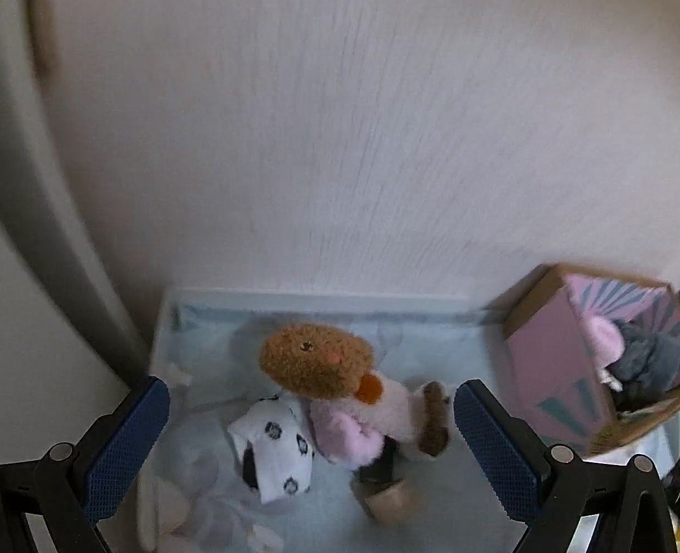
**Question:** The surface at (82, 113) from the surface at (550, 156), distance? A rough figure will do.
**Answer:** 292 millimetres

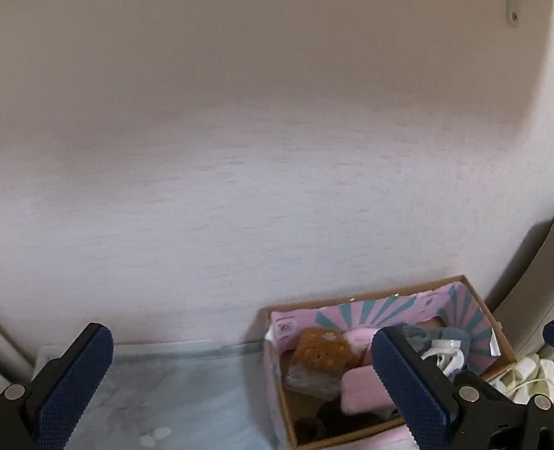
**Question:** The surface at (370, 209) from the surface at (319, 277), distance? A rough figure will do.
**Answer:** 105 millimetres

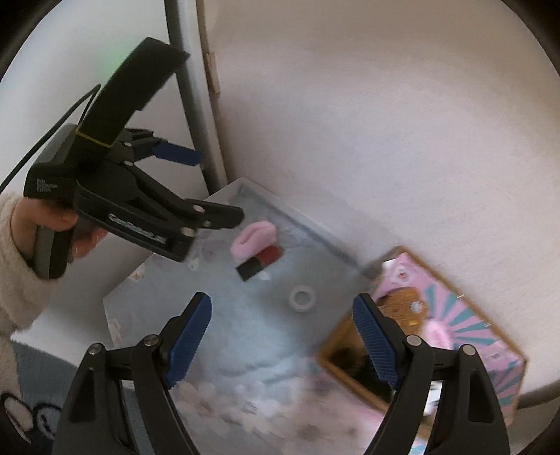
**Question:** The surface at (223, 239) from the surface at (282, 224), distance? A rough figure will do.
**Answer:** 108 millimetres

